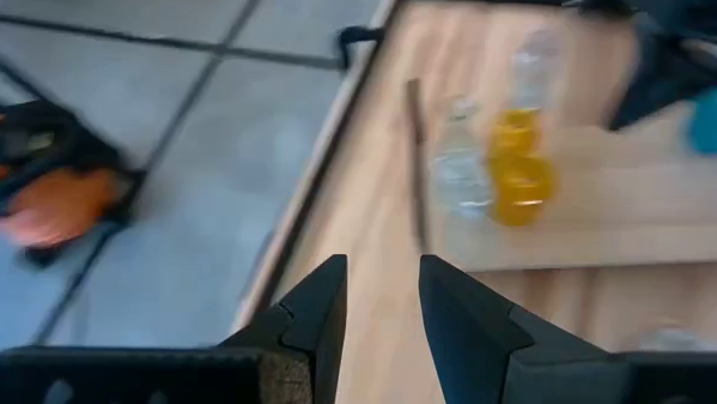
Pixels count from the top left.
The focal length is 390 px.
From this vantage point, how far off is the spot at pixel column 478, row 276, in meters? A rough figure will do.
0.53 m.

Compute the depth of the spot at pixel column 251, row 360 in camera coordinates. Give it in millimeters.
The camera is 34 mm from the spot at pixel column 251, row 360.

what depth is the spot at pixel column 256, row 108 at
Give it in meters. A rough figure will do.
It's about 1.94 m away.

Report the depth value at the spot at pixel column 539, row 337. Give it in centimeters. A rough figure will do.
It's about 6 cm away.

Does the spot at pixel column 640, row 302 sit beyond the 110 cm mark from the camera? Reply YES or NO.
NO.

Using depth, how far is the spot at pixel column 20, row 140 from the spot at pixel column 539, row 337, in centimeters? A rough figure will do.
They're about 189 cm apart.

